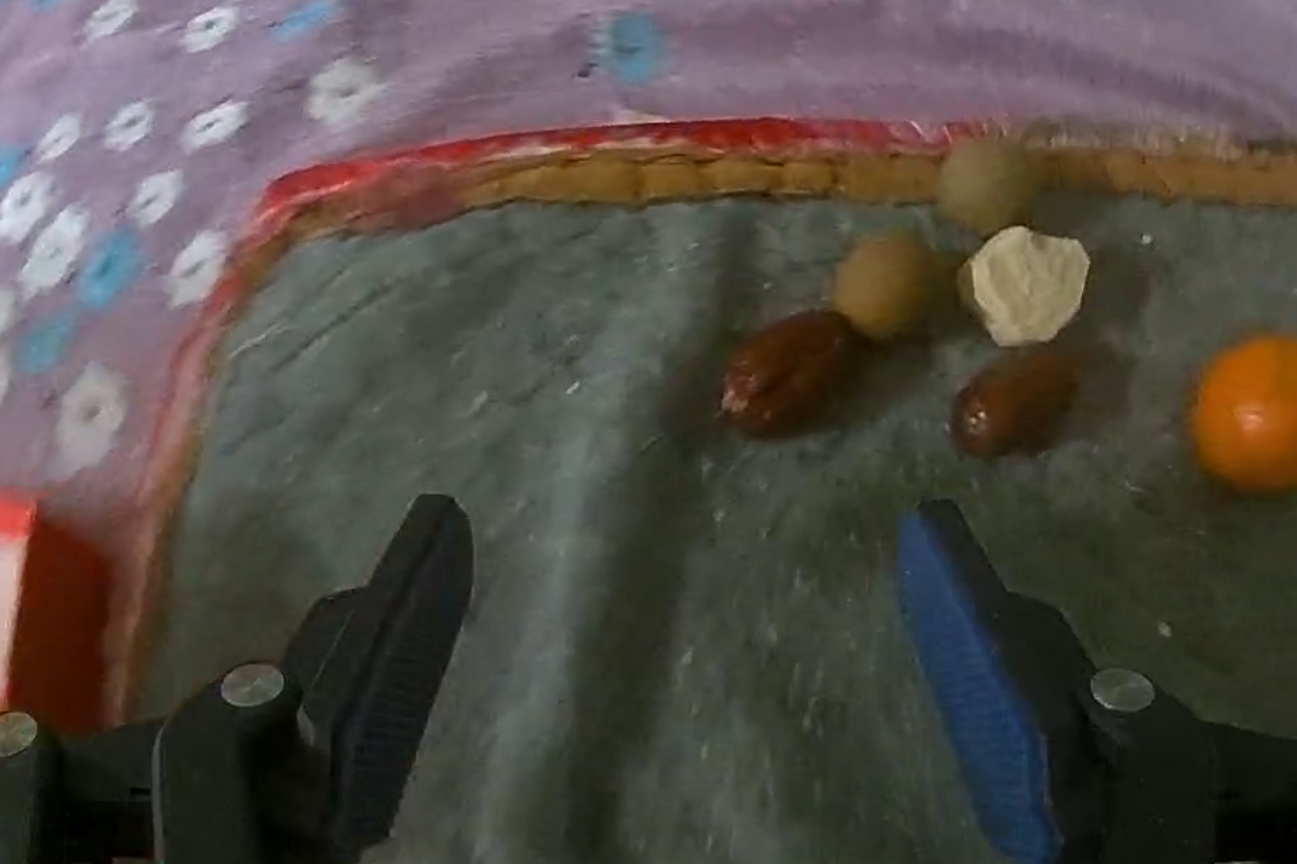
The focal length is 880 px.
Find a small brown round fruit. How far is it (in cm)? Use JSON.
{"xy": [887, 281], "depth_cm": 16.7}
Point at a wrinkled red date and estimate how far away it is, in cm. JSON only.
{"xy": [783, 377], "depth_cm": 16.2}
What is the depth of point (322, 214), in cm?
19.5
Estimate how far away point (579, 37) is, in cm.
22.2
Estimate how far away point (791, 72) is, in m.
0.220
